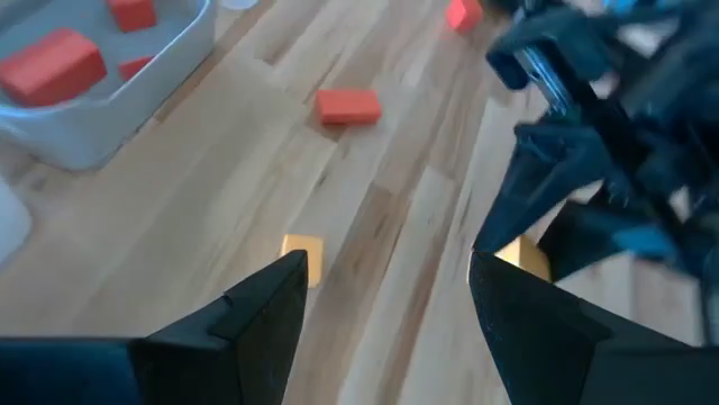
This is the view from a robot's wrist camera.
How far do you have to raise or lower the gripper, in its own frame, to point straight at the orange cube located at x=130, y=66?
61 millimeters up
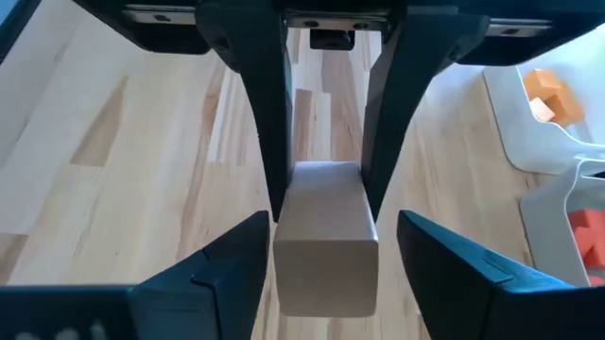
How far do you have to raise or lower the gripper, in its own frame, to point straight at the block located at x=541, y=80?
26 millimeters up
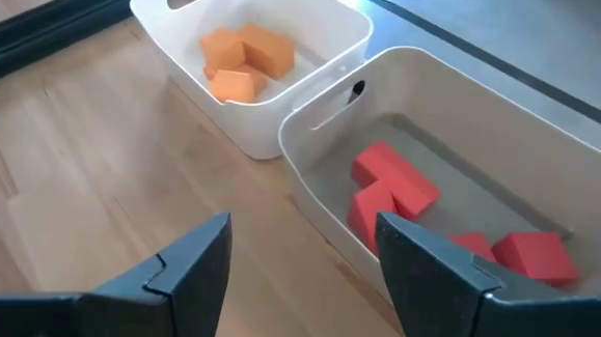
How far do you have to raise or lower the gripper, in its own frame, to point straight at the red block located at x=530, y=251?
70 millimeters down
